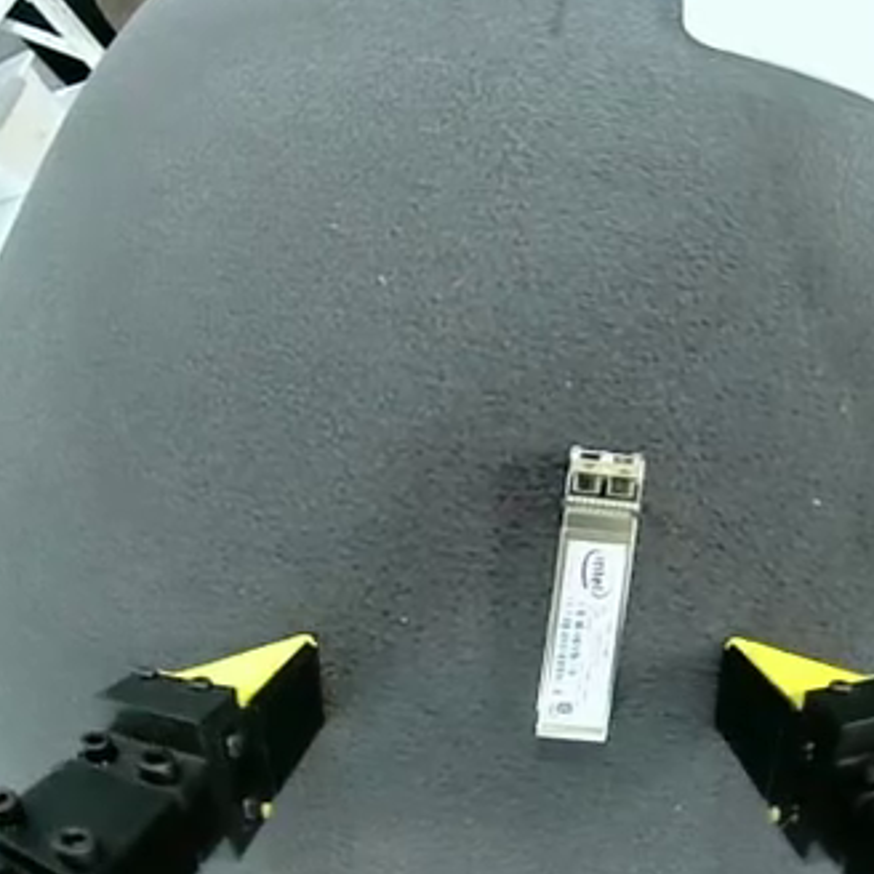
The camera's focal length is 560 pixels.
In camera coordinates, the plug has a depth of 100 mm.
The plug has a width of 14 mm.
